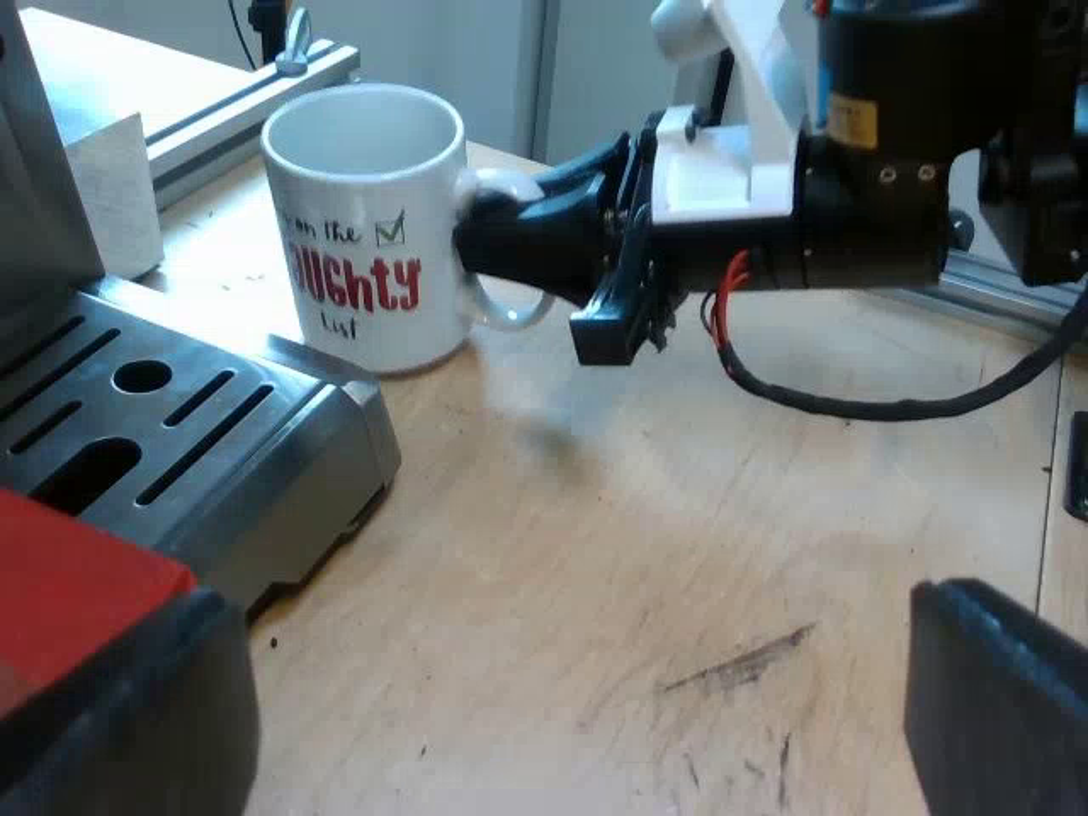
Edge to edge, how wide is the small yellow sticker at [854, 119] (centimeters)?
Around 1.5 centimeters
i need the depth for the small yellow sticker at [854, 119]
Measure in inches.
Around 13.0 inches
